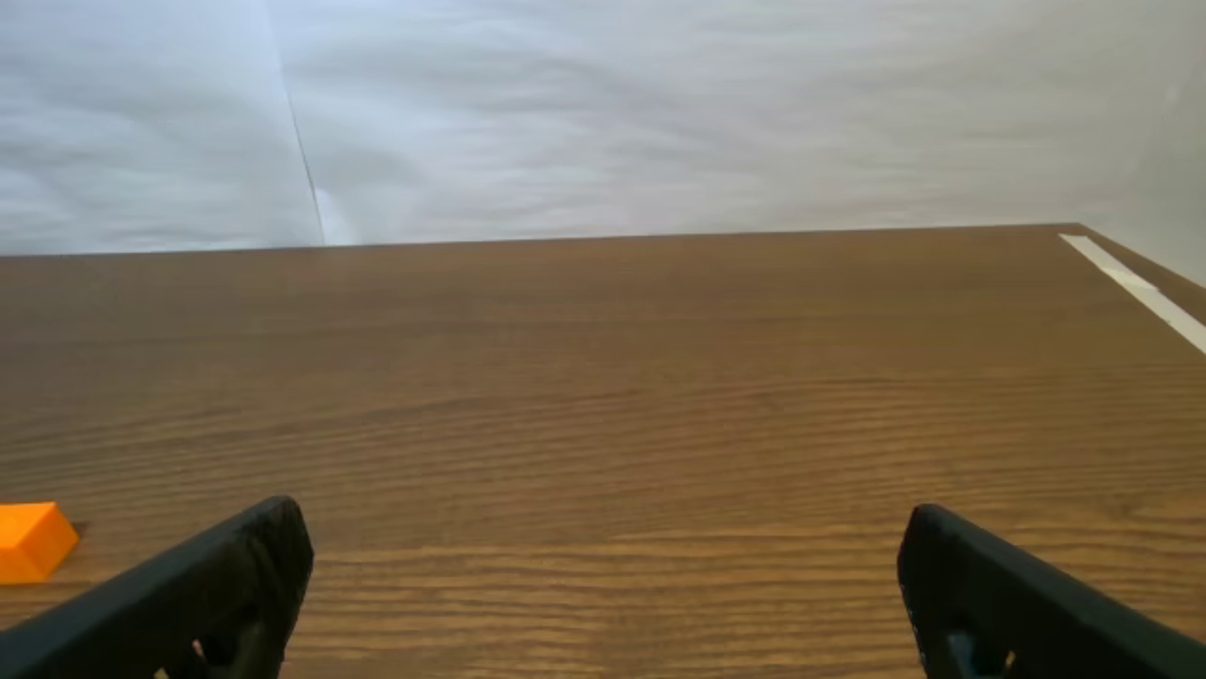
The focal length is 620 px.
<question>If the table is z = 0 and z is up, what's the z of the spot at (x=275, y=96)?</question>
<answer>141 mm</answer>
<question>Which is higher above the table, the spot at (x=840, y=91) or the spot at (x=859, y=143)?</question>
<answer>the spot at (x=840, y=91)</answer>
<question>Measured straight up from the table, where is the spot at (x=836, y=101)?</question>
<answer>127 mm</answer>
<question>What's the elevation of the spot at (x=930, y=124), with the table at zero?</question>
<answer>104 mm</answer>
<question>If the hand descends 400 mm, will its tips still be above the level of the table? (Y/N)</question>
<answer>N</answer>
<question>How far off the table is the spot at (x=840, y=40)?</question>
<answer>178 mm</answer>
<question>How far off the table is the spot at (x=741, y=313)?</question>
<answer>0 mm</answer>
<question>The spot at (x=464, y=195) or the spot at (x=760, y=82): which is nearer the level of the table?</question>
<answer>the spot at (x=464, y=195)</answer>
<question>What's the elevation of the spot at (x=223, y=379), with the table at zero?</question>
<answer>0 mm</answer>
